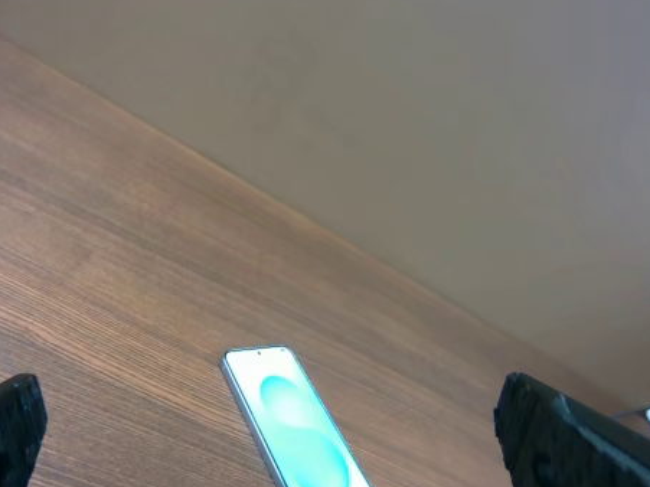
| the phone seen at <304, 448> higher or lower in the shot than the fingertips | lower |
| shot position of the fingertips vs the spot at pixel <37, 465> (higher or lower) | higher |
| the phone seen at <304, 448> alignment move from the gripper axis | right 1 in, down 8 in |
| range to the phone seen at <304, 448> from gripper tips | 10 in |
